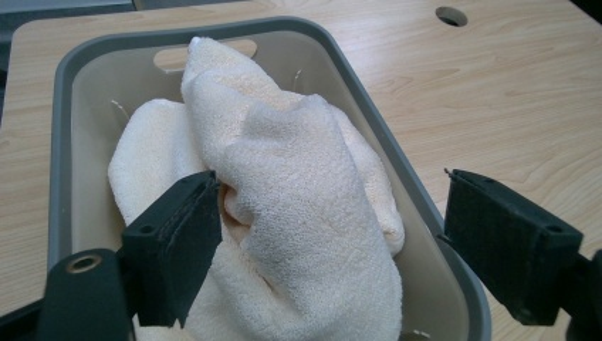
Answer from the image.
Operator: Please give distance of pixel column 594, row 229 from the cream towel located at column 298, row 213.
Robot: 12 inches.
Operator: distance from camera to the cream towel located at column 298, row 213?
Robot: 5 inches.
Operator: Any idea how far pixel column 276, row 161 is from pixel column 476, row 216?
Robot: 3 inches.
